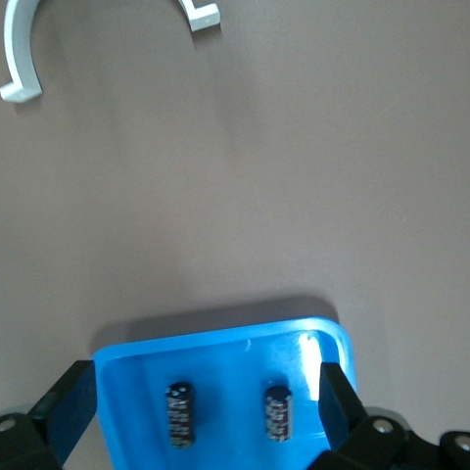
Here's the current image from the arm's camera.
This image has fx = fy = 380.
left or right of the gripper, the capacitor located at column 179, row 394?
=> left
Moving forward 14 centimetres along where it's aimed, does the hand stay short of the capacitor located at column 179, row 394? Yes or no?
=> yes
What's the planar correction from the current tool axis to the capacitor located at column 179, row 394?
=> 4.3 centimetres to the left; 11.6 centimetres down
